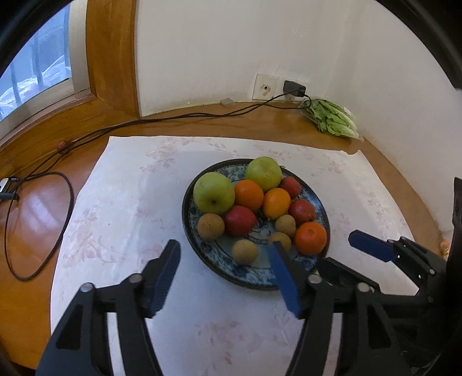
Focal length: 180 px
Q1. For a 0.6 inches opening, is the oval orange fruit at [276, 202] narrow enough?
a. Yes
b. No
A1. b.

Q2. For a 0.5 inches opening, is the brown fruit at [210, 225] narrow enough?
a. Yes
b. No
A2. b.

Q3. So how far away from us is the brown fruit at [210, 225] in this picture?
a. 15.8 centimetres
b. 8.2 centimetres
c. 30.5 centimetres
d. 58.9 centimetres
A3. a.

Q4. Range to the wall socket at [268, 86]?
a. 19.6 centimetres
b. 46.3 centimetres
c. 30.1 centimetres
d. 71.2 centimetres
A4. b.

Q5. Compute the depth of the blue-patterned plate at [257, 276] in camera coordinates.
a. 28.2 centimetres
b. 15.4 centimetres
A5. b.

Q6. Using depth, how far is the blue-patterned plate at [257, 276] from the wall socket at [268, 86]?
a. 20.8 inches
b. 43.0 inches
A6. a.

